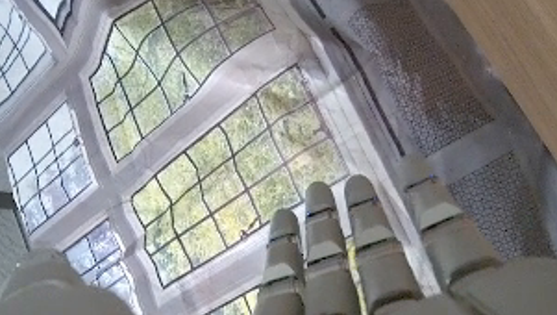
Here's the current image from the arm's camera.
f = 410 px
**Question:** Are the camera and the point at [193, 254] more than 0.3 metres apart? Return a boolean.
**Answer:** True

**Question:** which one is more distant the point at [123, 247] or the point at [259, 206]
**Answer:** The point at [123, 247].

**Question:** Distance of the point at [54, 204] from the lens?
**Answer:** Approx. 0.744 metres.

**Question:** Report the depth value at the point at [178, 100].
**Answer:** Approx. 0.646 metres.

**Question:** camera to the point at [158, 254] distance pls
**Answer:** Approx. 0.635 metres.

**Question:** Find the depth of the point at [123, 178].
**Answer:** Approx. 0.685 metres.

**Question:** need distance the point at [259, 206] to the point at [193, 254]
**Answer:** Approx. 0.132 metres.

